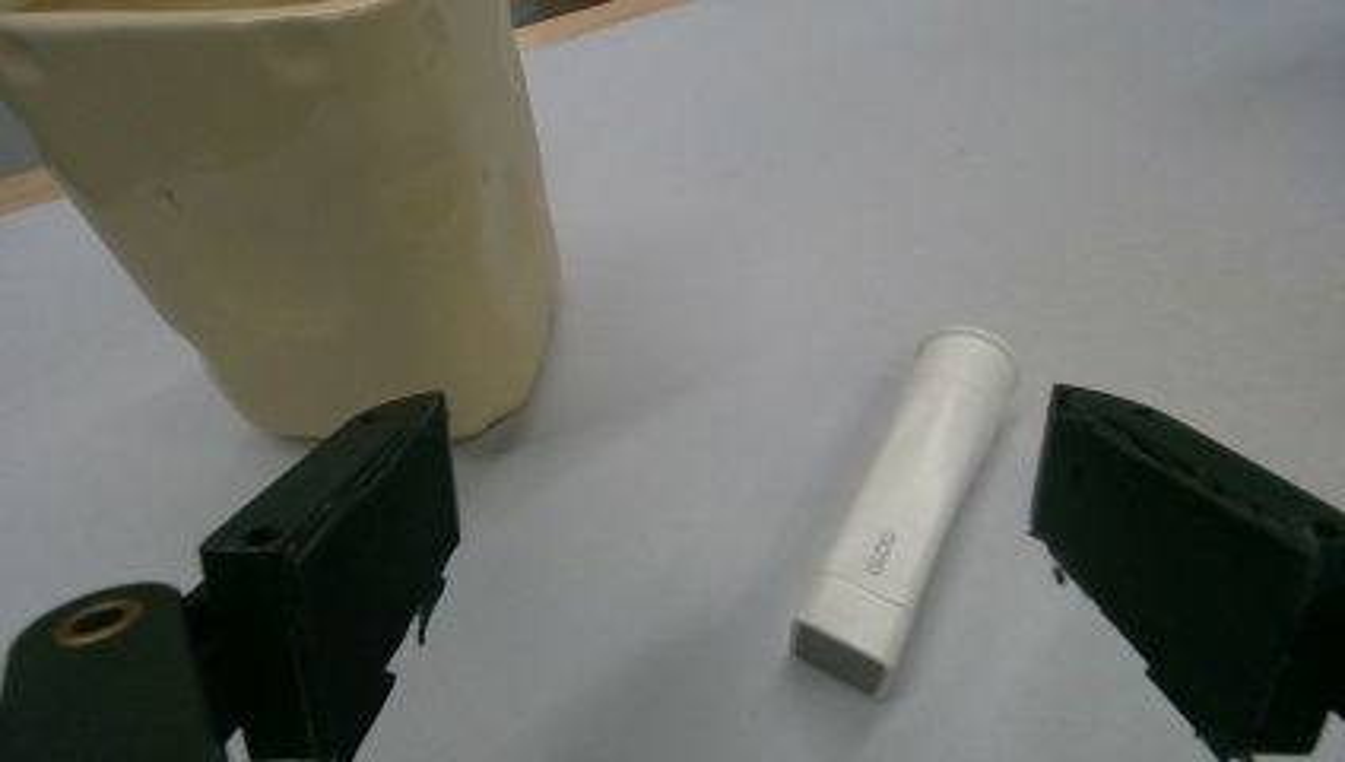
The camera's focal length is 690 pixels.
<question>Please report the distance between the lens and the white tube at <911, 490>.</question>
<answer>14.6 cm.</answer>
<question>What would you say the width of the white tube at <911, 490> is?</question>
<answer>1.9 cm.</answer>
